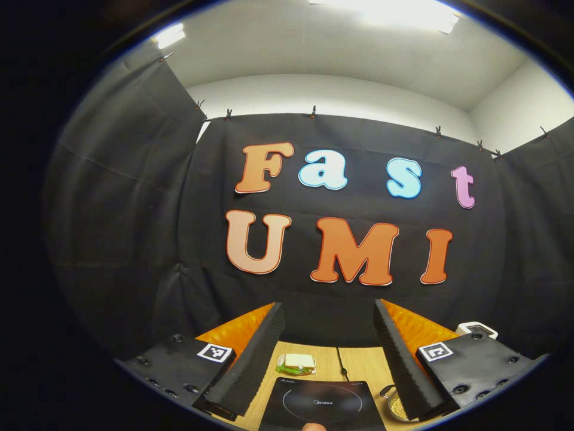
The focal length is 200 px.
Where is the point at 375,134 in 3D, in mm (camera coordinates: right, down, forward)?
(448, -497, 853)

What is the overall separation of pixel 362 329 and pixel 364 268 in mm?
351

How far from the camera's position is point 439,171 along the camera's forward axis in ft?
2.30

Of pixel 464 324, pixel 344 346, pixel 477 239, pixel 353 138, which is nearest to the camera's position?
pixel 464 324

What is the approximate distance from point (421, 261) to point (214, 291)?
0.98 meters

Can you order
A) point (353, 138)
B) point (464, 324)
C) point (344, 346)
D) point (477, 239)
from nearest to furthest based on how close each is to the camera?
point (464, 324)
point (477, 239)
point (344, 346)
point (353, 138)

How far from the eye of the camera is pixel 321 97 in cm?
144.1

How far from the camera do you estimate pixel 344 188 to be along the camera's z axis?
0.81 metres

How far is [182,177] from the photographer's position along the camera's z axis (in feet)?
2.97

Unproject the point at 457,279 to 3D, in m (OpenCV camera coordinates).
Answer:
(0.727, 0.330, 0.540)

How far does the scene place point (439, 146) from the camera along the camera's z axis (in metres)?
0.74

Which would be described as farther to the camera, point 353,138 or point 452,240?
point 353,138

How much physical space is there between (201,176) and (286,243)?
60.3 centimetres

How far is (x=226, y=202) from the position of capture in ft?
2.99

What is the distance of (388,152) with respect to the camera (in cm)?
81.2

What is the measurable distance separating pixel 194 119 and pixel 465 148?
1.73 meters

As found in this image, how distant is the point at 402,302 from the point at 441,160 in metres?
0.85

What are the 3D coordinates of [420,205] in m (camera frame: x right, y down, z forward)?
(0.588, -0.056, 0.703)

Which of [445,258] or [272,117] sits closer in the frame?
[445,258]

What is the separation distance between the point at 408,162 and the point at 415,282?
640 millimetres

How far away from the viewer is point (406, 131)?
0.81 metres

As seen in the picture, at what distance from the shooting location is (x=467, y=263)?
53.7 cm

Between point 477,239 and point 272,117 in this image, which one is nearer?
point 477,239
